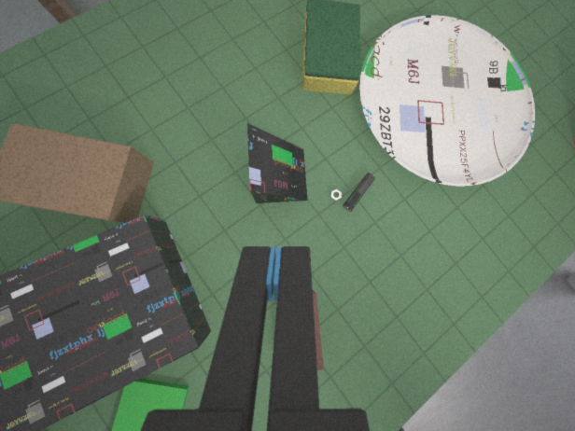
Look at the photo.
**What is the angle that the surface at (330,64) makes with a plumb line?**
90 deg

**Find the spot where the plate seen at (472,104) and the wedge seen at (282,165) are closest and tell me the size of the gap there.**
7cm

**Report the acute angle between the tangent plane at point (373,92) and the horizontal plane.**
15 deg

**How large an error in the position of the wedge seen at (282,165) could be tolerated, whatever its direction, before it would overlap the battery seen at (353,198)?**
4cm

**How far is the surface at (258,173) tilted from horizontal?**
48 deg

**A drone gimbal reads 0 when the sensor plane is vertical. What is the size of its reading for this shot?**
83 deg

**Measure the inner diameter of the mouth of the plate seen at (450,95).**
20cm

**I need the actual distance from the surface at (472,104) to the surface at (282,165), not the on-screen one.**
23cm

